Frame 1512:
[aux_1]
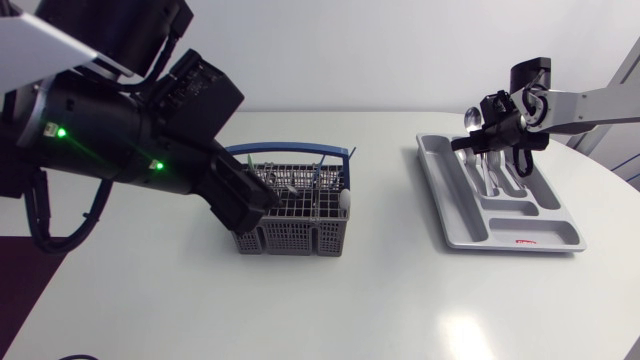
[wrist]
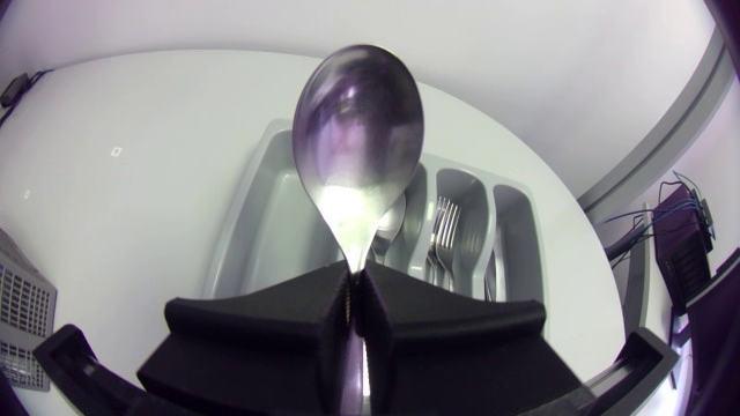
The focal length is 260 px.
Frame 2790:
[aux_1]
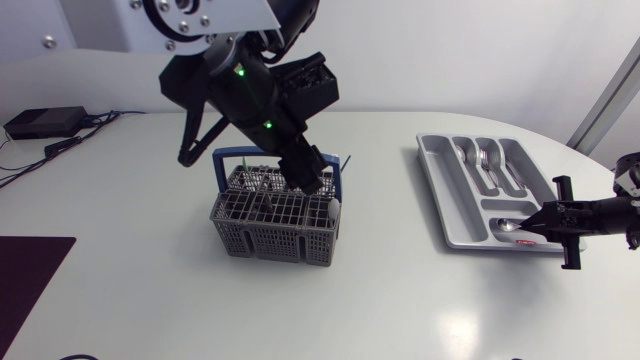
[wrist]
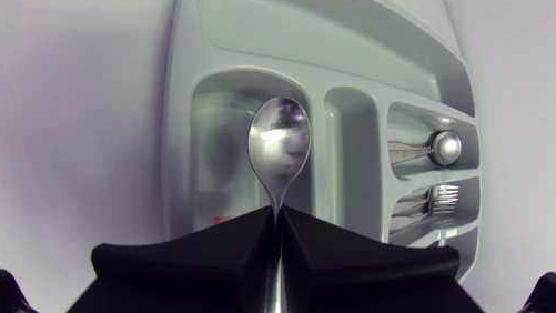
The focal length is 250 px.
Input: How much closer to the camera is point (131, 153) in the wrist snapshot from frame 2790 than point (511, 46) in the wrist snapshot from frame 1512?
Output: 24.6 centimeters
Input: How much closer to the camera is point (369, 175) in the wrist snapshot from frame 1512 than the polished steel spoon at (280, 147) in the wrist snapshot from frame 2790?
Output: 2.2 centimeters
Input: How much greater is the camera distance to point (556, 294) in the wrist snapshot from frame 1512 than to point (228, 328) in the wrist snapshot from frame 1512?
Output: about 21.6 centimeters
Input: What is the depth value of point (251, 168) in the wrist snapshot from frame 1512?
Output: about 19.5 centimeters
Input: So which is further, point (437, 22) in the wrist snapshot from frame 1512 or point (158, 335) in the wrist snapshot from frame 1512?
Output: point (437, 22) in the wrist snapshot from frame 1512
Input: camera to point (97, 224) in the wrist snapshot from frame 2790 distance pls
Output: about 10.0 centimeters
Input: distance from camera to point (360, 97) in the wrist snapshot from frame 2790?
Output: about 14.6 centimeters
